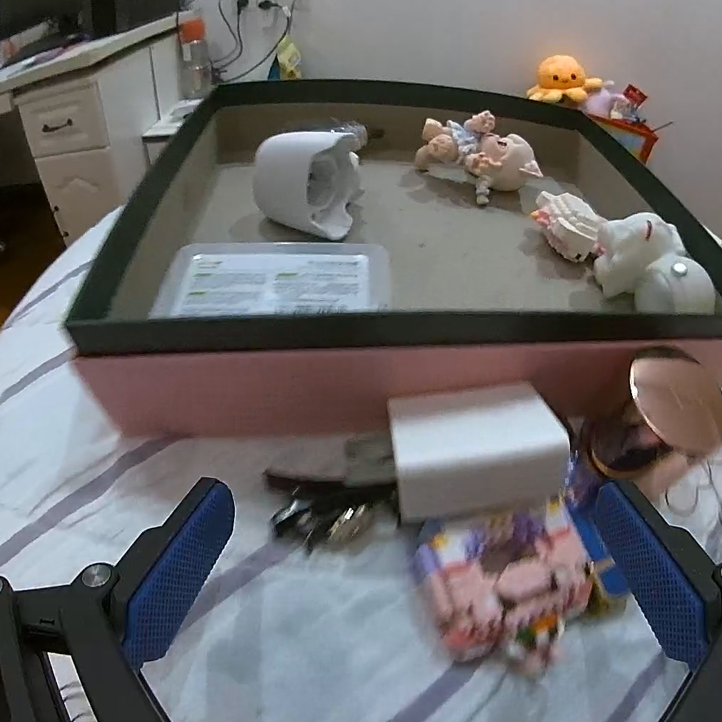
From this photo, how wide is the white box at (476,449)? It measures about 4.8 cm.
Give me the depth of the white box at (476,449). Close to 11.4 cm.
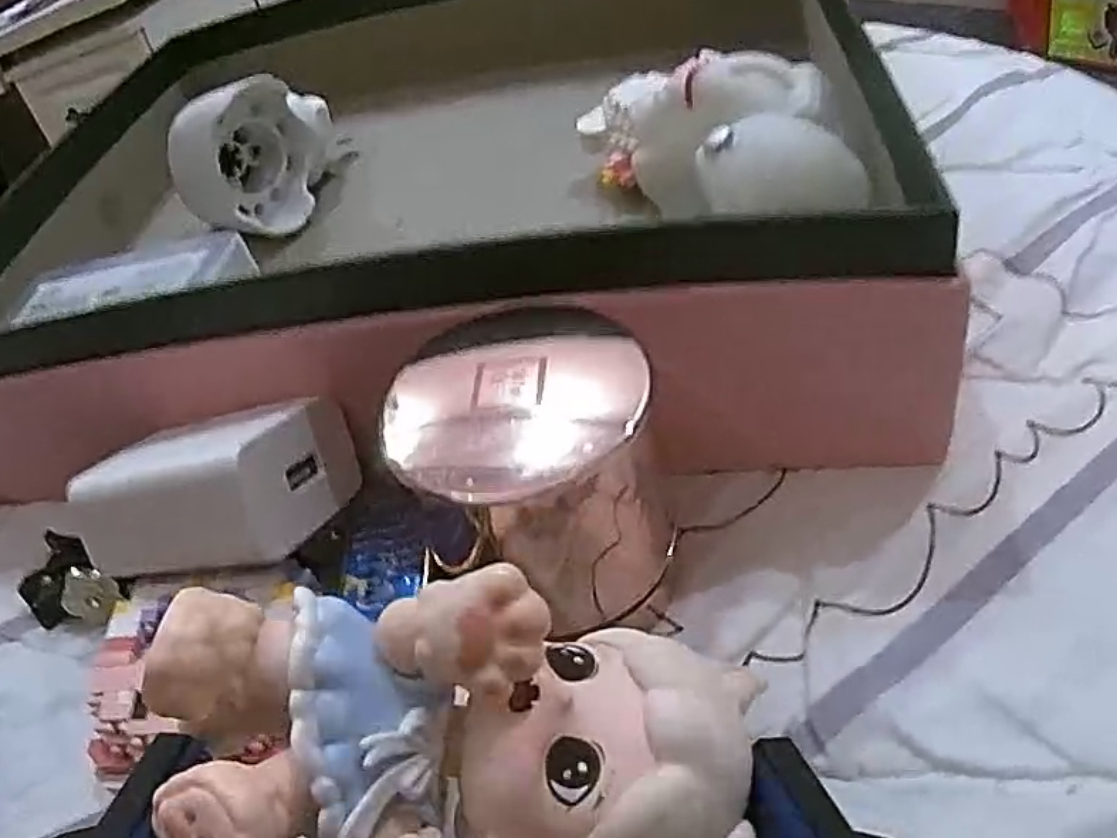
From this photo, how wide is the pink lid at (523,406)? It measures about 4.4 cm.
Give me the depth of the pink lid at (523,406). Close to 13.6 cm.
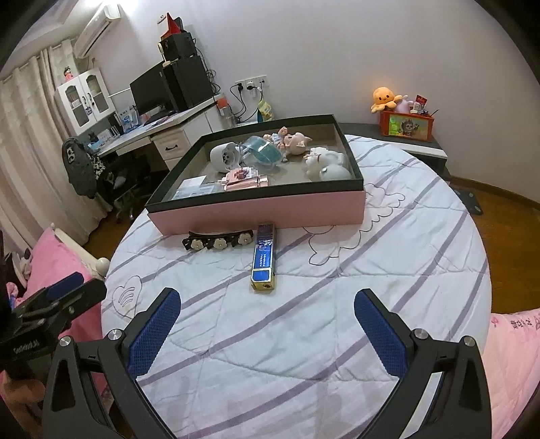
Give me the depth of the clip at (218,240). Close to 23.6 cm.
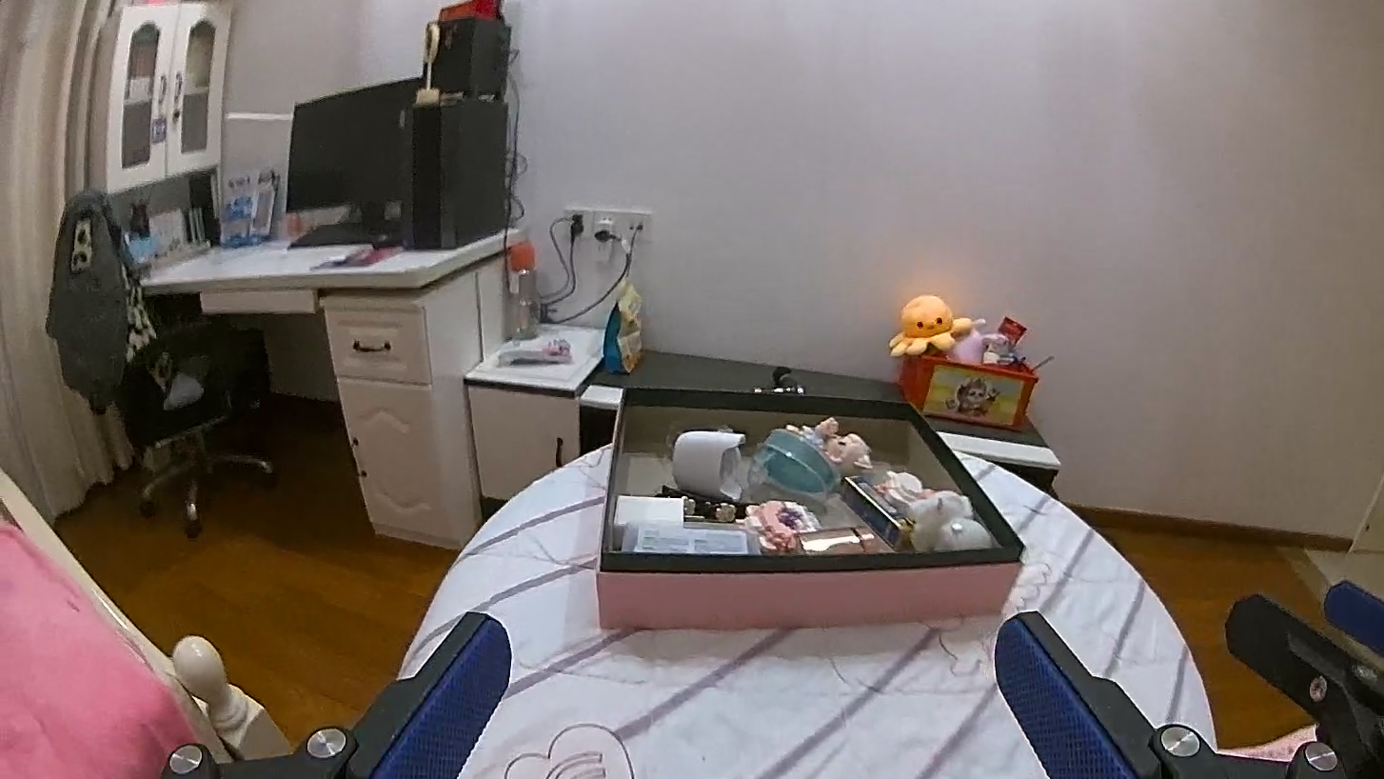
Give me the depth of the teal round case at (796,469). Close to 44.6 cm.
